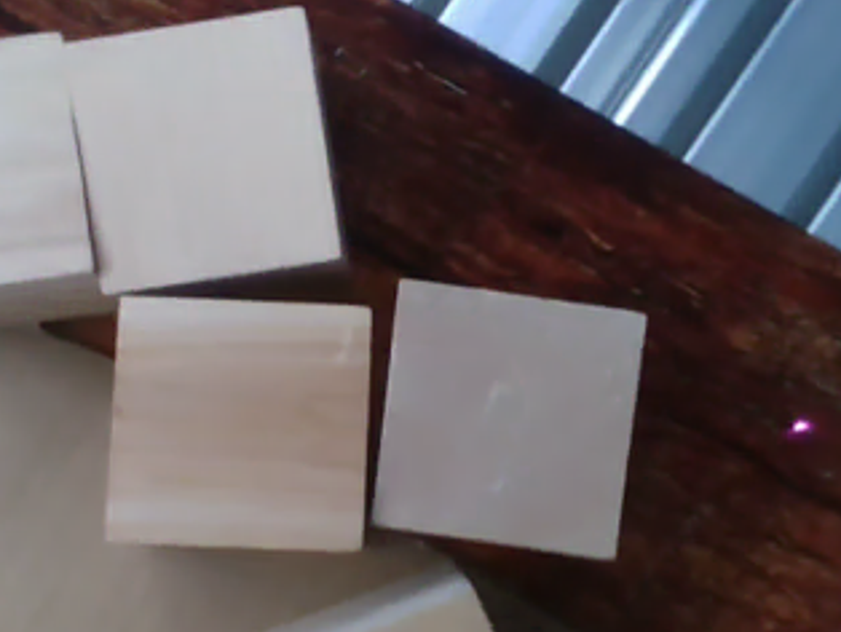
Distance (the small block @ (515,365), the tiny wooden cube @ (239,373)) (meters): 0.065
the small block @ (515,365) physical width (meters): 0.057
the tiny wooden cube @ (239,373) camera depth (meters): 0.286
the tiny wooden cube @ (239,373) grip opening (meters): 0.059
